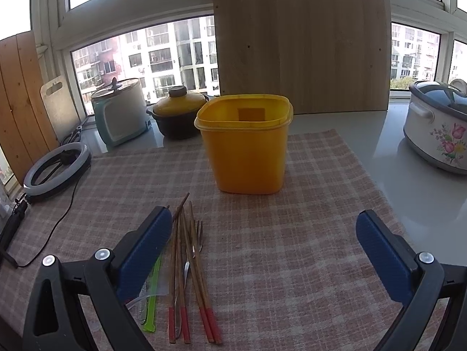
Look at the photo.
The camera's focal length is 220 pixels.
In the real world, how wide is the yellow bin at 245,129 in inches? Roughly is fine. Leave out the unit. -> 5
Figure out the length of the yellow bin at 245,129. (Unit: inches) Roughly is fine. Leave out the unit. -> 7
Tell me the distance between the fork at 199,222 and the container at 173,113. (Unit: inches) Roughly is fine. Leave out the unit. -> 12
